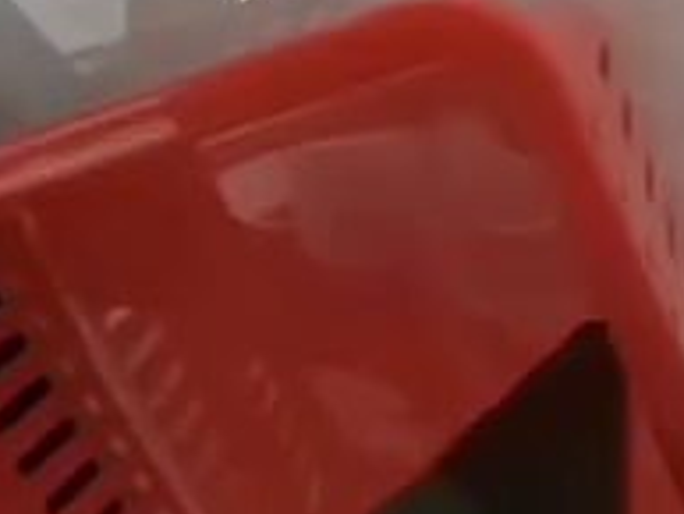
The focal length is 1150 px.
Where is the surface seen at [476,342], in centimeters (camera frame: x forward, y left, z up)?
(18.1, -2.1, -1.3)

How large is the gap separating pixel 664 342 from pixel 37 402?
12.2 cm

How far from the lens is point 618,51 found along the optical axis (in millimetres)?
148

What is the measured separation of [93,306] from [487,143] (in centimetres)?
7.3

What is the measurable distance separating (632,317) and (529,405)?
21 mm

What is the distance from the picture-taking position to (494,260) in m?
0.17

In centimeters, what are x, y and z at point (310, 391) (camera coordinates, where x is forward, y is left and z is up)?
(19.6, 0.4, -2.2)

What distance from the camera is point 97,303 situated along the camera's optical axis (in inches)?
7.79

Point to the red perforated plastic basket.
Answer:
(193,412)

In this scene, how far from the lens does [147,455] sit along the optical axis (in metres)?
0.21

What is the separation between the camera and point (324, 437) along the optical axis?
20.0 cm

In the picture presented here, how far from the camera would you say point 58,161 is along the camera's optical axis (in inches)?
4.78

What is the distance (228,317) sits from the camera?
0.19 meters

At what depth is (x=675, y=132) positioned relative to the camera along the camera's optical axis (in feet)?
0.49
